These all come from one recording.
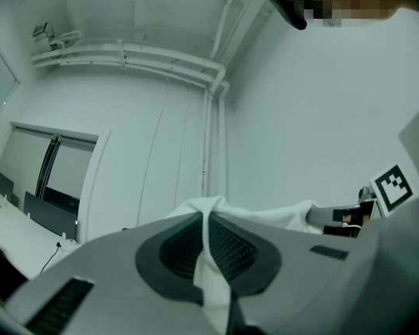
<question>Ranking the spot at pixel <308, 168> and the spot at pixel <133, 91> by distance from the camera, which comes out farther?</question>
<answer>the spot at pixel <133, 91></answer>
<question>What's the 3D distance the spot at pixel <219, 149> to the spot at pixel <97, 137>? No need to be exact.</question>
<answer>1319 mm</answer>
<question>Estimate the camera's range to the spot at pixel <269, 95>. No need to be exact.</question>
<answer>980 mm</answer>
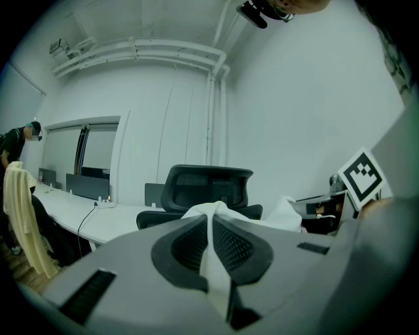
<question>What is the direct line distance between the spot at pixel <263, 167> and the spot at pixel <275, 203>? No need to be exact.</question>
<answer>357 mm</answer>
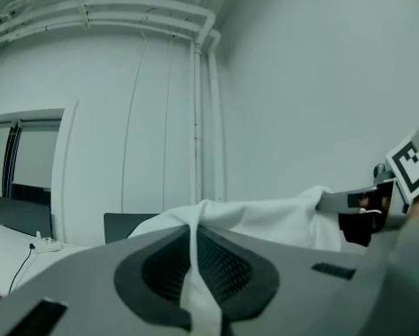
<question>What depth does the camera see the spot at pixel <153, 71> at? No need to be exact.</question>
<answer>990 mm</answer>
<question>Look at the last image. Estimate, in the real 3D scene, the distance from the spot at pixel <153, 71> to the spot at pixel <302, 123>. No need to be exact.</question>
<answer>1271 mm</answer>
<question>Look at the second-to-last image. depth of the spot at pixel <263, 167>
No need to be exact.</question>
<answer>905 mm</answer>
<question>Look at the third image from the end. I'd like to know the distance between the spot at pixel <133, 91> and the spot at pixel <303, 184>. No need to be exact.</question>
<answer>1929 mm</answer>
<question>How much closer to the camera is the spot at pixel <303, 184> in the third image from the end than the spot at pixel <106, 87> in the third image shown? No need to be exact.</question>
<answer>147 mm</answer>
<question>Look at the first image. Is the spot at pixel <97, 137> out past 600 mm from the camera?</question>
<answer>yes</answer>
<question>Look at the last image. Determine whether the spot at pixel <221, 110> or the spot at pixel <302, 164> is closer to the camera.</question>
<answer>the spot at pixel <302, 164></answer>
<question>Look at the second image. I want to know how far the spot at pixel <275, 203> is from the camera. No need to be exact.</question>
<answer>736 mm</answer>
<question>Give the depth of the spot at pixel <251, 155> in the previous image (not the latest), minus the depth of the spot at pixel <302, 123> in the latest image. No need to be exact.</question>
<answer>357 mm</answer>
